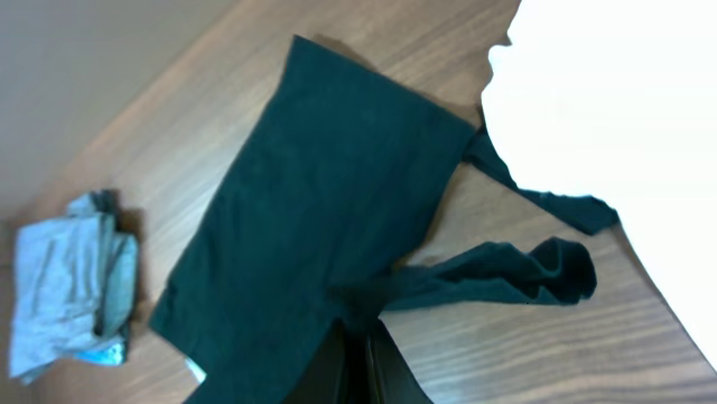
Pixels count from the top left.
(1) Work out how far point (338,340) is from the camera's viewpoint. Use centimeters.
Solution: roughly 7.7cm
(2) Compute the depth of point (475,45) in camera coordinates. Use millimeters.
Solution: roughly 386mm
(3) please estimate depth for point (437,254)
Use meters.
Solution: roughly 0.398m
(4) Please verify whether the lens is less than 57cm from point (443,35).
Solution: yes
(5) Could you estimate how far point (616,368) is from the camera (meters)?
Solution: roughly 0.322m
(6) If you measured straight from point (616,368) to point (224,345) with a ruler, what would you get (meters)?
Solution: roughly 0.471m
